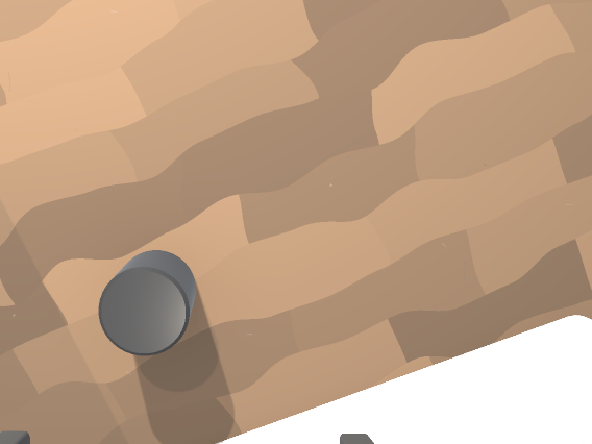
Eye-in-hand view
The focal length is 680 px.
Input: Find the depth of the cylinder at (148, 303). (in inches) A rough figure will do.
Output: 10 in
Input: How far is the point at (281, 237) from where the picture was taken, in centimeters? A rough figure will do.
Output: 30 cm
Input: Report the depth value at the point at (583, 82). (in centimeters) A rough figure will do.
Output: 30 cm
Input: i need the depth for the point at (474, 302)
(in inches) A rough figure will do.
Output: 12 in
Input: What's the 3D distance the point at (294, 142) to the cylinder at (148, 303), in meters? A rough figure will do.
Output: 0.09 m
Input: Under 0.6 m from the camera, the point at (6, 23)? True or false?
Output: True
